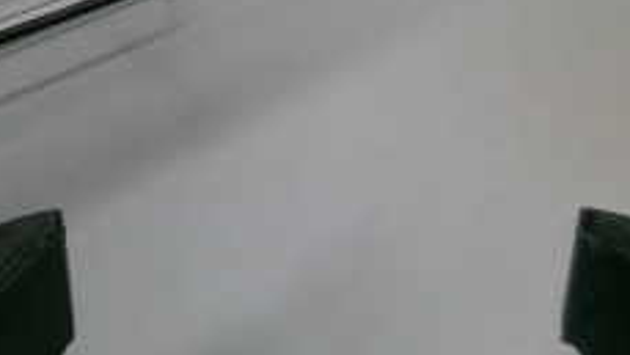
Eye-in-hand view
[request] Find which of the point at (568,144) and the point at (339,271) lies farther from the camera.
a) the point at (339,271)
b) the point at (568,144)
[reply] b)
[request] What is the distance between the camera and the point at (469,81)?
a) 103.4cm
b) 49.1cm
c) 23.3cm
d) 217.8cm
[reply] c)
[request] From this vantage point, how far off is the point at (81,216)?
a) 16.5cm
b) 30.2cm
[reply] a)
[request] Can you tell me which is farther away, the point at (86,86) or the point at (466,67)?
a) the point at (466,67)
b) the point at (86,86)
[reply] a)
